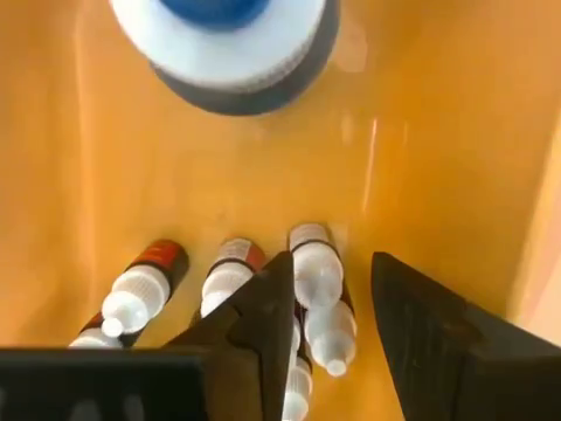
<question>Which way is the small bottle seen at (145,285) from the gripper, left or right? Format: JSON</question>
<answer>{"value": "left"}</answer>
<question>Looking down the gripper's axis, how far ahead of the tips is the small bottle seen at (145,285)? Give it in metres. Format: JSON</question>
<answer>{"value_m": 0.010}</answer>
